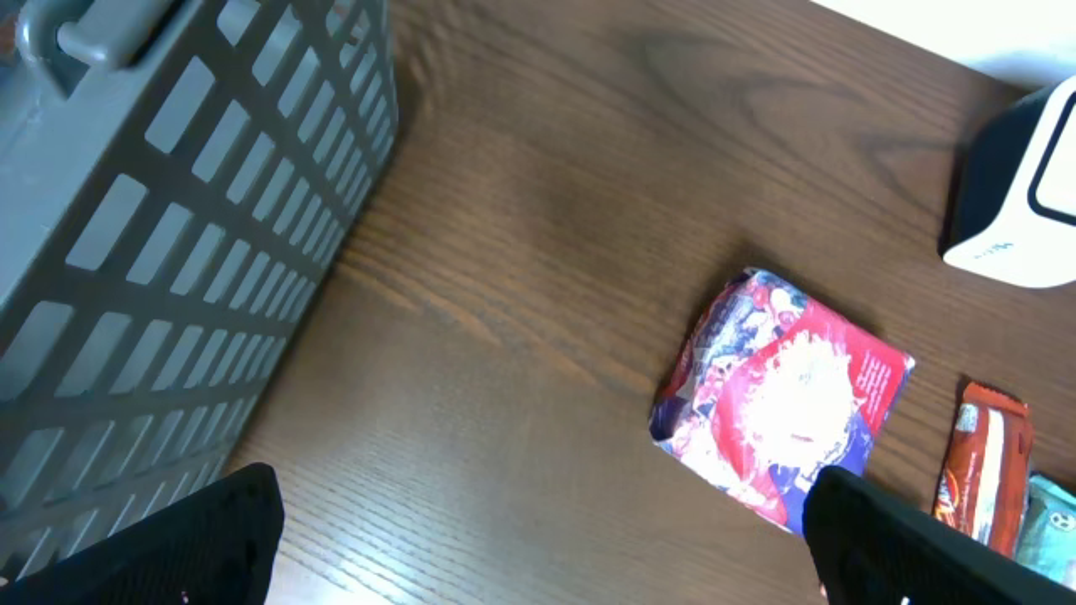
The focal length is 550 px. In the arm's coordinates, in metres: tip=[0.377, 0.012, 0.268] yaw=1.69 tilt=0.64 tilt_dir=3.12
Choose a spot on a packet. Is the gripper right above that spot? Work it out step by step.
Packet: pixel (984, 471)
Going straight down, the gripper lands at: (496, 426)
Offset right in the picture ≈ 0.332 m
Offset up in the picture ≈ -0.028 m
Picture right, in the arm's axes = (cos(yaw), sin(yaw)) = (cos(1.69), sin(1.69)) = (-0.119, 0.993)
Picture up, in the arm's axes = (-sin(yaw), cos(yaw)) = (-0.993, -0.119)
Move = offset right × picture right + offset up × picture up = 0.332 × (-0.119, 0.993) + (-0.028) × (-0.993, -0.119) = (-0.012, 0.333) m
Target = tip + move = (0.377, 0.012) + (-0.012, 0.333) = (0.365, 0.345) m
Length of the move = √((-0.012)² + 0.333²) = 0.333 m
Lined up (within 0.02 m)? 0.333 ≥ 0.02, so no
